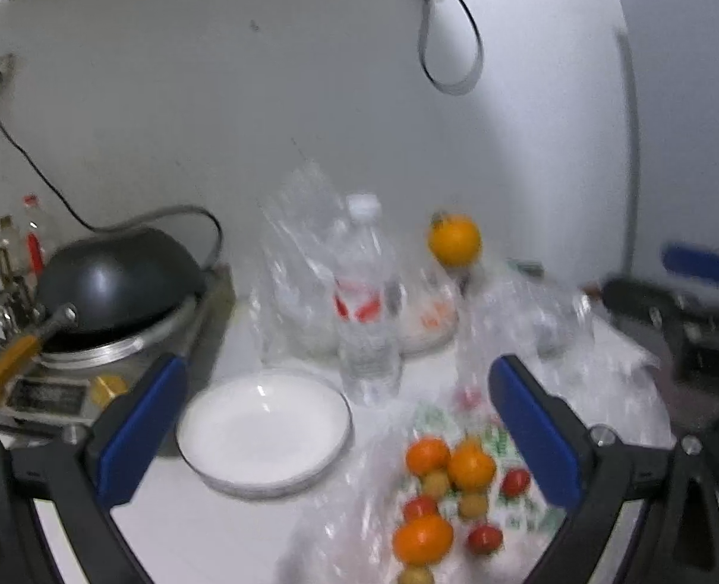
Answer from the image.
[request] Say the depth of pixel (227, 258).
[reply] Somewhere near 68 cm.
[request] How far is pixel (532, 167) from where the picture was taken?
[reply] Its depth is about 69 cm.
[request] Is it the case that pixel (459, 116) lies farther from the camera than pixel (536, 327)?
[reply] yep
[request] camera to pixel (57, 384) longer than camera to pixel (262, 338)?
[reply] nope
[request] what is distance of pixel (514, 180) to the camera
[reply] 69 cm from the camera.
